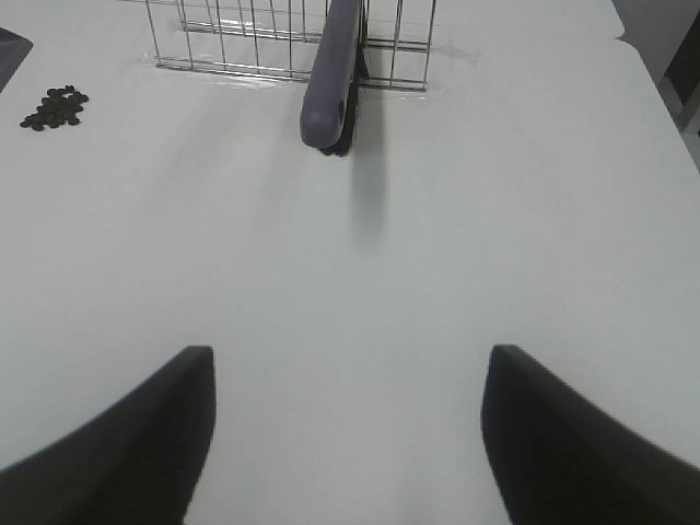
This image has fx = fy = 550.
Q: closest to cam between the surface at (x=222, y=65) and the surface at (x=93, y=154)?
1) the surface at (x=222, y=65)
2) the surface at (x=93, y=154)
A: 2)
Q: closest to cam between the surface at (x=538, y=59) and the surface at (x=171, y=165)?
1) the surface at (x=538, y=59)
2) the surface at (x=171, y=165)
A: 2)
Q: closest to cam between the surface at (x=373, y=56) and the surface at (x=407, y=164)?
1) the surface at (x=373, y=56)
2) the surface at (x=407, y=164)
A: 2)
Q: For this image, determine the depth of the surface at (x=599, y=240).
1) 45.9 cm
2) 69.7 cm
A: 1)
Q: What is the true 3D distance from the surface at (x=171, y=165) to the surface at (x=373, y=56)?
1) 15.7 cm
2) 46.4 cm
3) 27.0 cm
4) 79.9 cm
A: 3)
